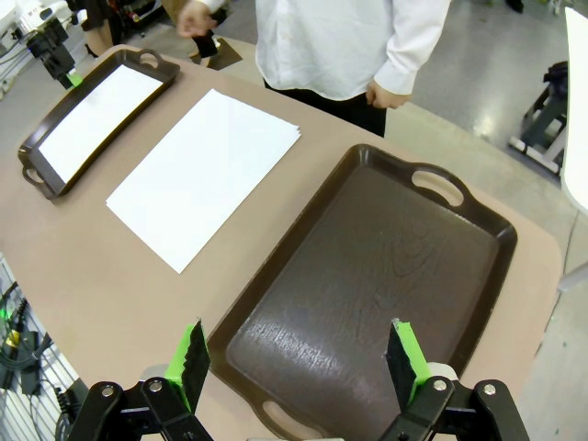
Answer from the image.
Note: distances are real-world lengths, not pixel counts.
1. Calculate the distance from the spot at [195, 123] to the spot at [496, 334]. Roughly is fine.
0.61 m
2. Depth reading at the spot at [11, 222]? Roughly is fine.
0.64 m
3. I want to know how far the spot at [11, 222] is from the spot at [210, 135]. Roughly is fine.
0.57 m
